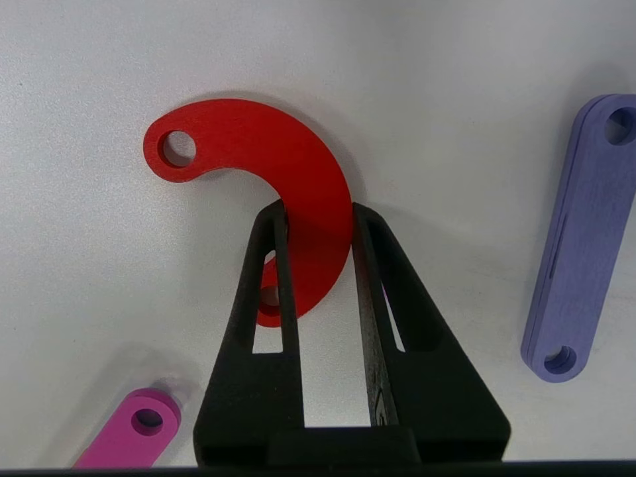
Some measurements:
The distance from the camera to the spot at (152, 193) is 12 centimetres.
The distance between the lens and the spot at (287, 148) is 11 centimetres.
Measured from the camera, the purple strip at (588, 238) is 13 centimetres away.
